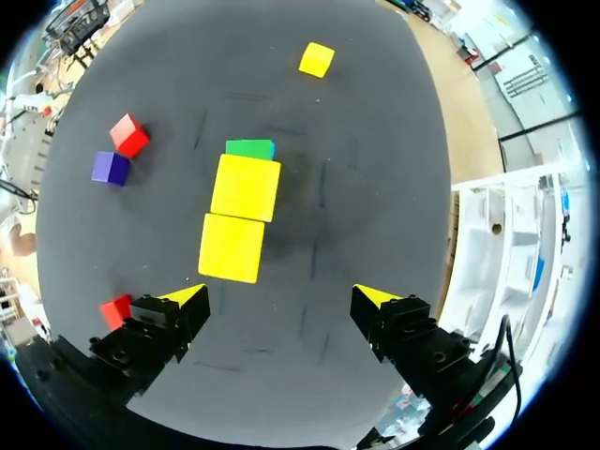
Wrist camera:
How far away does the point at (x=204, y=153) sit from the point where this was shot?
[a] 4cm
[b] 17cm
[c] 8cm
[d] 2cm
[b]
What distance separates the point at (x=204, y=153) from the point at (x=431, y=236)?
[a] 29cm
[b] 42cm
[a]
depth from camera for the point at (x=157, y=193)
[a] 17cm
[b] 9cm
[a]
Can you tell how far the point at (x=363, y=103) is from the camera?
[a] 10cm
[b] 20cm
[b]
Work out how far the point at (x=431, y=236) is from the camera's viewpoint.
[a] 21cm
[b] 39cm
[a]
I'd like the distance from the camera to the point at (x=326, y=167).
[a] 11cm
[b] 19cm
[b]
